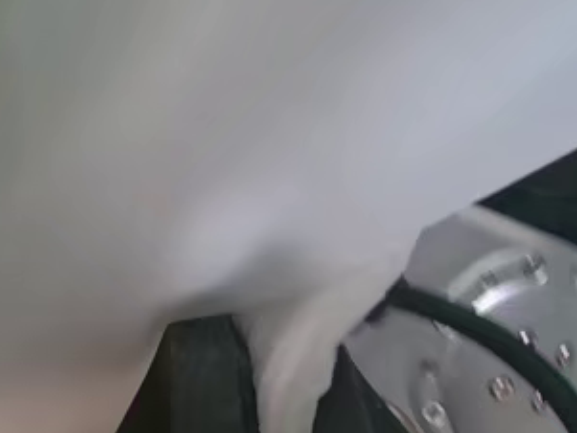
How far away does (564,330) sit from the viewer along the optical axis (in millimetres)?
175

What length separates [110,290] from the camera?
7.9cm

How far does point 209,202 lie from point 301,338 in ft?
0.053

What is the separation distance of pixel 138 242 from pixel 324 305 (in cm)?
2.0

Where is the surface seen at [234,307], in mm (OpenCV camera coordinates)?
(-6, 10, 79)

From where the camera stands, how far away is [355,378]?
7.5 centimetres

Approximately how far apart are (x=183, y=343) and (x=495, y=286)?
0.116m

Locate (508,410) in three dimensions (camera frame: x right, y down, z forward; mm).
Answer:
(46, 42, 166)

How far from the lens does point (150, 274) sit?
78mm

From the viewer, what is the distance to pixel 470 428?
0.544 ft

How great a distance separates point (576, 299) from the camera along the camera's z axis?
0.179 meters

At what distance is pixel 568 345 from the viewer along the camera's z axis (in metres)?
0.174

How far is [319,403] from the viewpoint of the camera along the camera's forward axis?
0.235 feet

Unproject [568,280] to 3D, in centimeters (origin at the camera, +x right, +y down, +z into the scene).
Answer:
(6.2, 1.5, 18.1)

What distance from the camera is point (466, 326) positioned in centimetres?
16.3
